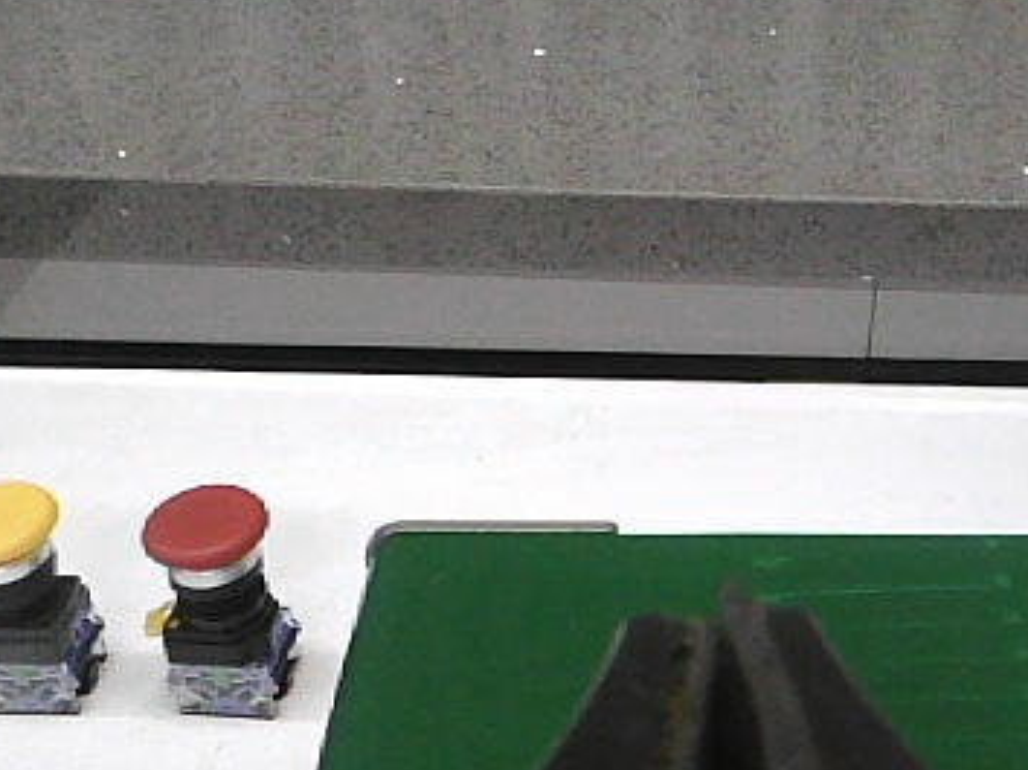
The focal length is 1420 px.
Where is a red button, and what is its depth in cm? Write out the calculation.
Location: (213, 524)
Endpoints: (143, 527), (265, 527)
Size in pixels = 265 - 143 = 122 px
Physical size: about 3.7 cm
Depth = focal length * physical size / size in pixels = 1420 * 3.7 / 122 = 43.1 cm
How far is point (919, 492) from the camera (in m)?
0.593
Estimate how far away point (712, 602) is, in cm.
44.0
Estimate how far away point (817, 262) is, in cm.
61.9
